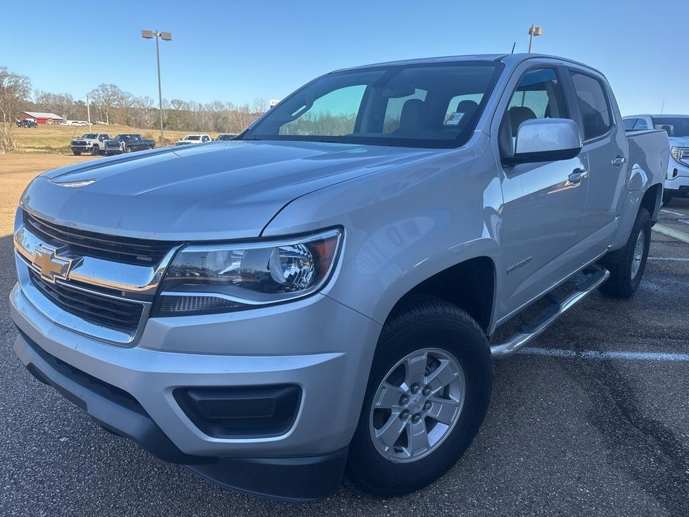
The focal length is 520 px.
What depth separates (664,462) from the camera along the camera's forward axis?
244 cm

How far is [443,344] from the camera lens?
6.77 feet

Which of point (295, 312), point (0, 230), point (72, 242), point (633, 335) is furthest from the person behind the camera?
point (0, 230)

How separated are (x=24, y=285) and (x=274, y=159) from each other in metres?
1.20

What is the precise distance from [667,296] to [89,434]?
16.6 ft

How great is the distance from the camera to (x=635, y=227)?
4.46m

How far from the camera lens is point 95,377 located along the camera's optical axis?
1.72 meters

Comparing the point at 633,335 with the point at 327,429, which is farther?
the point at 633,335

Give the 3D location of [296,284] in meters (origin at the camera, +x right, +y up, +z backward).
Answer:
(-0.15, -0.08, -1.58)

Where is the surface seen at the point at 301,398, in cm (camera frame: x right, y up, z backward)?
(-13, -43, -159)

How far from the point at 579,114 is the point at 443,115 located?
1.26 meters

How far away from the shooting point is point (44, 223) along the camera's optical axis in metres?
1.99

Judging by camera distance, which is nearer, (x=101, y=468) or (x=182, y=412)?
(x=182, y=412)

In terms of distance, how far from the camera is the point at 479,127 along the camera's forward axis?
2.40m

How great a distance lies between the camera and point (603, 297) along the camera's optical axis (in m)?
4.94

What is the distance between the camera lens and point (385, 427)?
6.55 feet

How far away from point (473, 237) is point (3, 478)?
227 centimetres

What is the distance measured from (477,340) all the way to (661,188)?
12.2 feet

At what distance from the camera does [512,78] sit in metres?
2.70

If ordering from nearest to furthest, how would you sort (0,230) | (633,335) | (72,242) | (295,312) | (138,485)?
(295,312) → (72,242) → (138,485) → (633,335) → (0,230)

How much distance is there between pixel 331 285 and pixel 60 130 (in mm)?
87116

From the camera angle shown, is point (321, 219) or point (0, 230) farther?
point (0, 230)

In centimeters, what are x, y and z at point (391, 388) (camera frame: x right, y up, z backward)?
(18, -49, -196)
